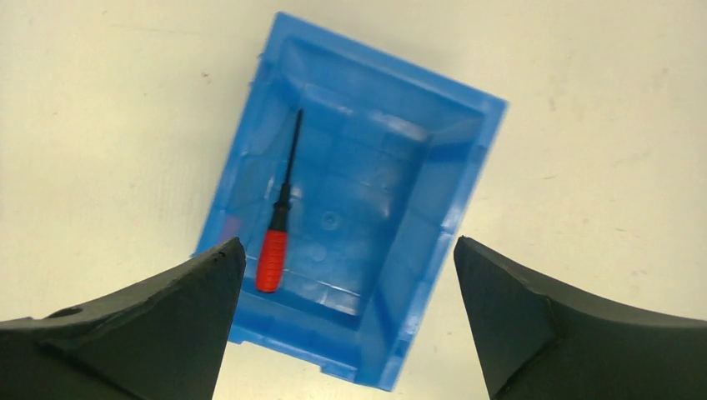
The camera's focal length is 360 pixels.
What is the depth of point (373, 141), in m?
0.328
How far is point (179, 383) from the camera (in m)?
0.094
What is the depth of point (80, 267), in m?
0.322
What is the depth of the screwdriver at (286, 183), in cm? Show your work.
Physical span: about 16.4 cm
Edges: (265, 291), (301, 110)
Span in pixels = sqrt((301 - 265)^2 + (291 - 110)^2) = 185 px
Depth = focal length * physical span / span in pixels = 360 * 16.4 / 185 = 31.9 cm
